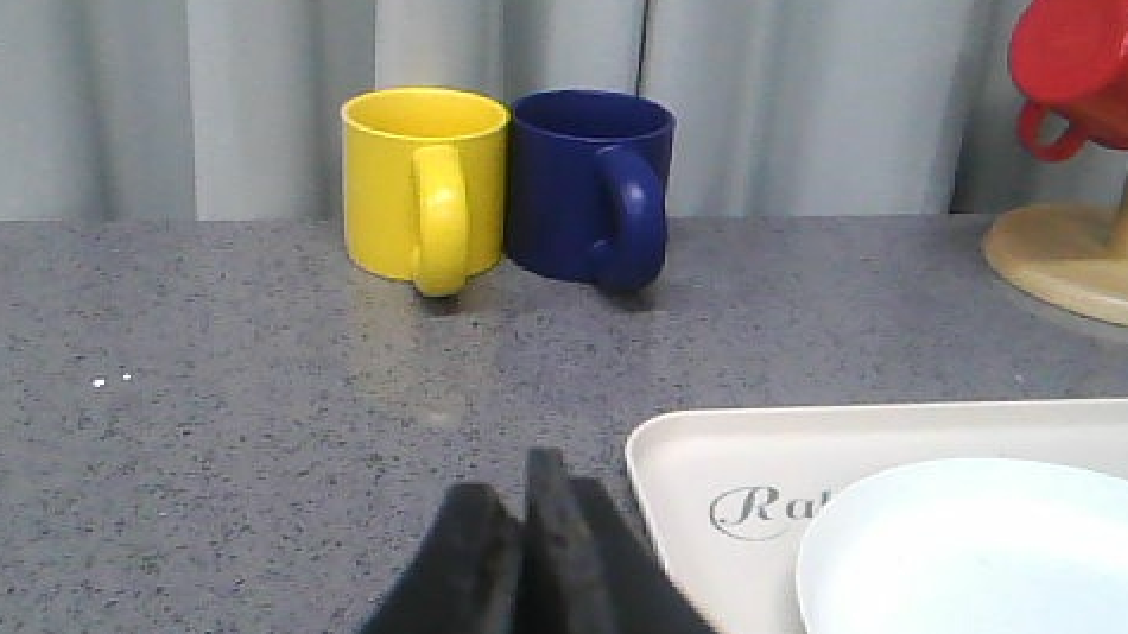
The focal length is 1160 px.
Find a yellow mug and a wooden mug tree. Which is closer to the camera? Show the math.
Yellow mug: pixel (426, 146), depth ≈ 57.5 cm
Wooden mug tree: pixel (1126, 264), depth ≈ 63.6 cm
Compare the depths: 57.5 < 63.6
Closer: yellow mug
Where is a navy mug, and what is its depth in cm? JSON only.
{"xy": [590, 150], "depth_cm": 57.9}
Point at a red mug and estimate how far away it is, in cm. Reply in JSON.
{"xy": [1117, 60], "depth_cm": 53.3}
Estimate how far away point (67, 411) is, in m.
0.489
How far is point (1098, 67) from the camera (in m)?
0.540
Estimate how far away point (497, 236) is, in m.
0.629
